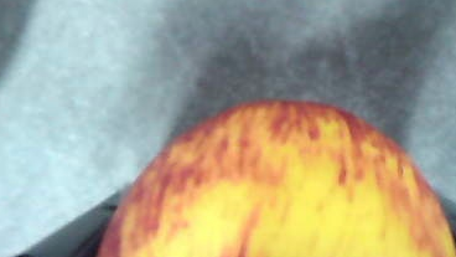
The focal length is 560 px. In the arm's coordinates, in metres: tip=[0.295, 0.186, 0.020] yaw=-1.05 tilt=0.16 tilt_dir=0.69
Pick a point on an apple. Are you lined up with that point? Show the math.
Apple: pixel (284, 226)
Where the gripper would land: (275, 203)
Error right in the image ≈ 0.003 m
Error up in the image ≈ 0.019 m (as if seen from straight overhead; perspective puts the point's pixel below the landing spot)
Image right, in the arm's axes = (cos(yaw), sin(yaw)) = (cos(-1.05), sin(-1.05)) = (0.498, -0.867)
Image up, in the arm's axes = (-sin(yaw), cos(yaw)) = (0.867, 0.498)
Move = error right · image right + error up · image up = 0.003 · (0.498, -0.867) + 0.019 · (0.867, 0.498) = (0.018, 0.007) m
Target = tip + move = (0.295, 0.186) + (0.018, 0.007) = (0.313, 0.193) m
Length of the move = √(0.018² + 0.007²) = 0.019 m
Lined up (within 0.02 m)? 0.019 < 0.02, so yes
